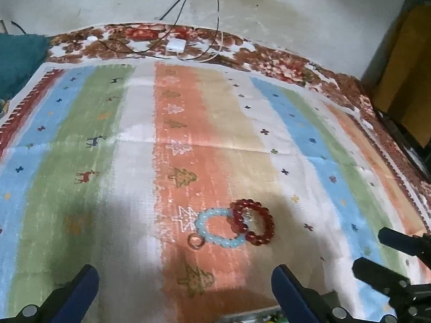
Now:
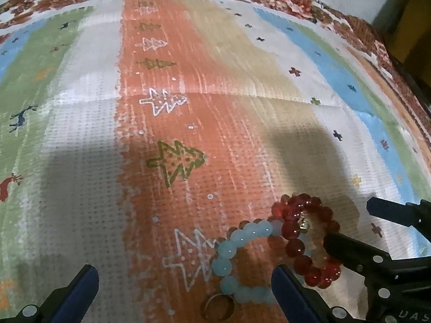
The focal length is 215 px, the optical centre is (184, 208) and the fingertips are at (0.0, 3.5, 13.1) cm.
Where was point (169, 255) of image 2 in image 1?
[175, 215]
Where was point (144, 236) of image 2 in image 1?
[164, 207]
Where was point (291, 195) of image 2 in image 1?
[241, 199]
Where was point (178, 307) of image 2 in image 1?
[177, 239]
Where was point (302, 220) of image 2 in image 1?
[246, 211]
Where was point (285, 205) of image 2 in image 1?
[237, 203]
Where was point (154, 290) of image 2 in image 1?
[166, 230]
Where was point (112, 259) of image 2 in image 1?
[147, 216]
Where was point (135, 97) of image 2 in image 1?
[163, 143]
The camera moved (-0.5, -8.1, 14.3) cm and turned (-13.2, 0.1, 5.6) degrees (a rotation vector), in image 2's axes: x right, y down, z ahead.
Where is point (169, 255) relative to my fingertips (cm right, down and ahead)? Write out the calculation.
Same point in image 1: (175, 215)
Lens distortion: small
With the camera's turn undone = (175, 215) rotated by (13.2, -0.1, -5.6) degrees = (173, 166)
Disparity in y = 166 - 255 = -89 px
Pixels from centre = 166 - 208 = -42 px
Depth = (focal length * move down - pixels from centre * move ahead) / disparity = (215 * (-8.1) - (-42) * 14.3) / (-89) = (-1741.5 - (-600.6)) / (-89) = -1140.9 / (-89) = 12.8 cm
Right of the camera = (x - centre x) * depth / focal length = (169 - 184) * 12.8 / 215 = -0.9 cm
Down from the camera = (y - centre y) * depth / focal length = (255 - 208) * 12.8 / 215 = 2.8 cm
Offset = (right, down, depth) - fingertips = (-0.9, 2.8, 12.8) - (0.0, 3.5, 13.1) = (-0.9, -0.7, -0.3) cm
Between the fingers? yes
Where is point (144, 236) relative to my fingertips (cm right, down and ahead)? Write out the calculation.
Same point in image 1: (164, 207)
Lens distortion: small
With the camera's turn undone = (164, 207) rotated by (13.2, -0.1, -5.6) degrees = (161, 159)
Disparity in y = 159 - 236 = -77 px
Pixels from centre = 159 - 208 = -49 px
Depth = (focal length * move down - pixels from centre * move ahead) / disparity = (215 * (-8.1) - (-49) * 14.3) / (-77) = (-1741.5 - (-700.7)) / (-77) = -1040.8 / (-77) = 13.5 cm
Right of the camera = (x - centre x) * depth / focal length = (144 - 184) * 13.5 / 215 = -2.5 cm
Down from the camera = (y - centre y) * depth / focal length = (236 - 208) * 13.5 / 215 = 1.8 cm
Offset = (right, down, depth) - fingertips = (-2.5, 1.8, 13.5) - (0.0, 3.5, 13.1) = (-2.5, -1.7, 0.4) cm
Between the fingers? maybe
